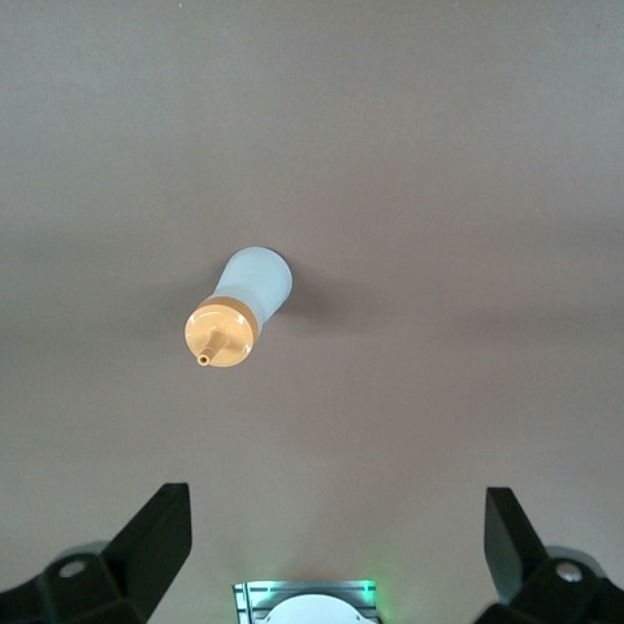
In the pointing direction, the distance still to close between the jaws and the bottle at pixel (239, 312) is 9.0 in.
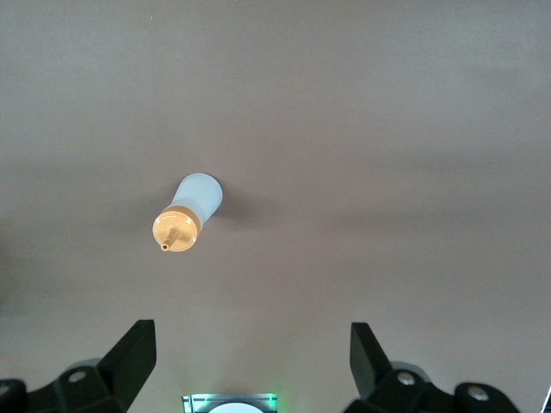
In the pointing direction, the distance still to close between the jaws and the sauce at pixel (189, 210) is 9.7 in.
